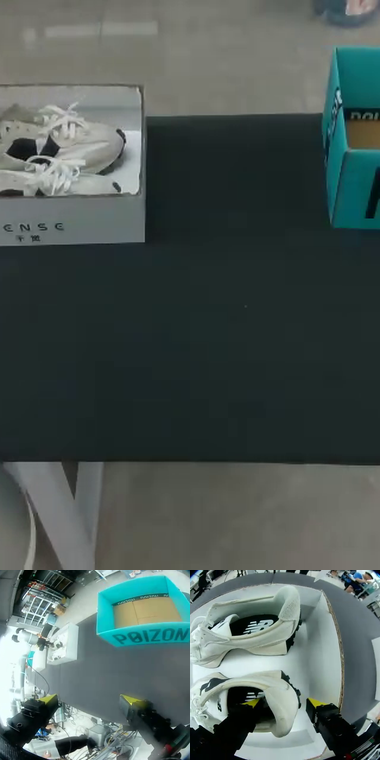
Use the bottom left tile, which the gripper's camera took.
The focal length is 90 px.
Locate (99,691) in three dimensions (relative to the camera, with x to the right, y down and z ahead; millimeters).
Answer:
(26, 151, 467)

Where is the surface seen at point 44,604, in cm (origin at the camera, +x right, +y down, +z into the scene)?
(-231.9, -284.9, 277.7)

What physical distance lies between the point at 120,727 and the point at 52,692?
992 mm

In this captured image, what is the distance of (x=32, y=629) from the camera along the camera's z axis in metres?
3.588

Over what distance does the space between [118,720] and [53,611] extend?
3616 mm

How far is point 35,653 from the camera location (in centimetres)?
112.9

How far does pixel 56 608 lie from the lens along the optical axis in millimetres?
2441

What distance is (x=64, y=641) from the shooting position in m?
0.675

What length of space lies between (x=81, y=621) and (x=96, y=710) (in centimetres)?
67.0

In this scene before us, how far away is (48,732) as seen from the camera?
178.8 centimetres

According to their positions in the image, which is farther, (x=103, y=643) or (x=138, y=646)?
(x=103, y=643)

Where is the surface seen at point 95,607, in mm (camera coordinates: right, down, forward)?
(38, -1322, 1669)

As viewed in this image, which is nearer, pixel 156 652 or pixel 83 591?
pixel 156 652

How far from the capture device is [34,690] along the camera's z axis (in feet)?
11.028

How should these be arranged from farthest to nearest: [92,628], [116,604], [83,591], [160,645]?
[83,591] > [92,628] > [116,604] > [160,645]

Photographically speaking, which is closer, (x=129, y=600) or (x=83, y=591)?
(x=129, y=600)

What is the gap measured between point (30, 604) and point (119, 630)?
455.4 centimetres

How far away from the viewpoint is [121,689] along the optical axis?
1.277 ft

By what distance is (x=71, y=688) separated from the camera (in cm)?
63.6

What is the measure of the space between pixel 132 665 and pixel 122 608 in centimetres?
33.7

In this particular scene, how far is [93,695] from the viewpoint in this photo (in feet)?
1.602

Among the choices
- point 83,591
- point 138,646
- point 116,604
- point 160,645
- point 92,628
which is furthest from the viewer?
point 83,591

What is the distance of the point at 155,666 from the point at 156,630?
0.518ft
